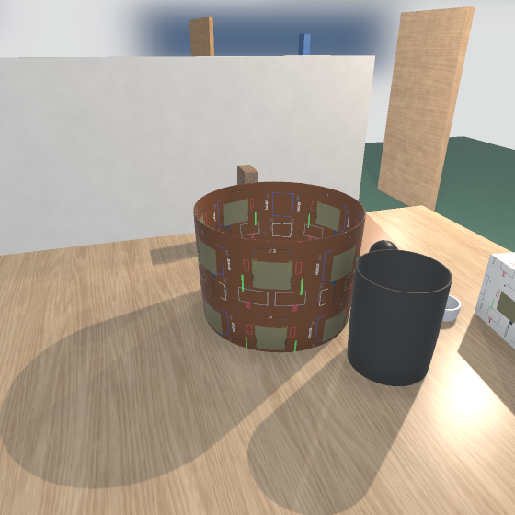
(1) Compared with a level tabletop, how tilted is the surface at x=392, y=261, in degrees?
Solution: 90 deg
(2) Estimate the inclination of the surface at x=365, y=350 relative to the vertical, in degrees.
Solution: 2 deg
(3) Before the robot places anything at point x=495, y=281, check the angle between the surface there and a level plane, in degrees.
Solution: 90 deg
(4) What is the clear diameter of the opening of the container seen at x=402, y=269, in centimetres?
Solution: 11 cm
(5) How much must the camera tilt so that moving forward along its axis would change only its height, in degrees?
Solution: 63 deg
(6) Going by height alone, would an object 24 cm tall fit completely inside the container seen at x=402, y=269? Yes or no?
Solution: No
